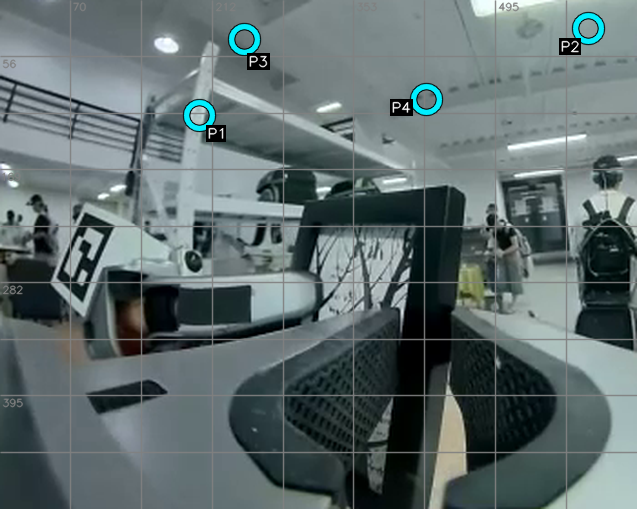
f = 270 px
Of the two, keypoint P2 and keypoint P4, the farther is keypoint P4.
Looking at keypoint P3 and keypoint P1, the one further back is keypoint P3.
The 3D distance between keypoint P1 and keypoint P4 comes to 110 in.
